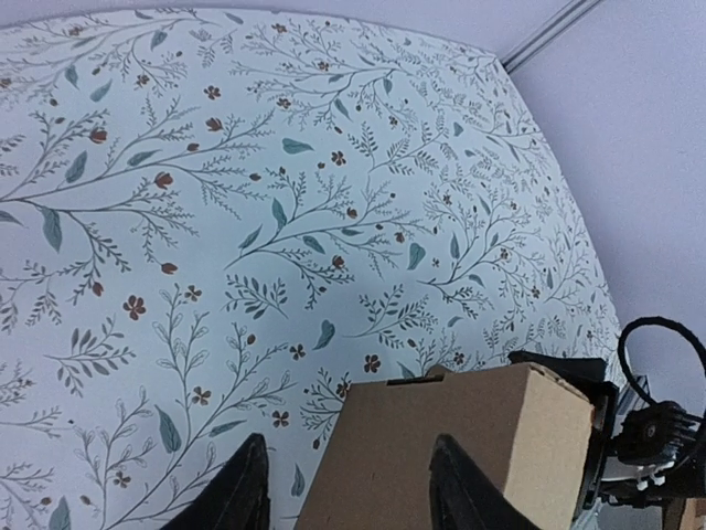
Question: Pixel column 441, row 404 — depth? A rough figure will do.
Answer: The depth is 19 centimeters.

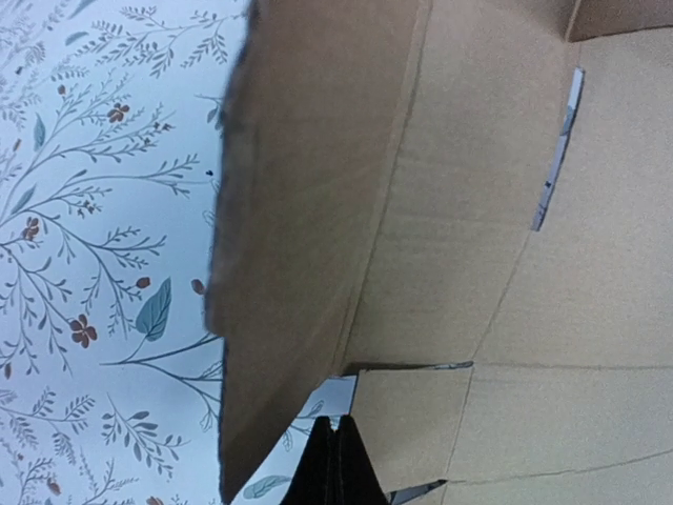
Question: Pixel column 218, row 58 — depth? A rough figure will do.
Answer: The depth is 18 centimeters.

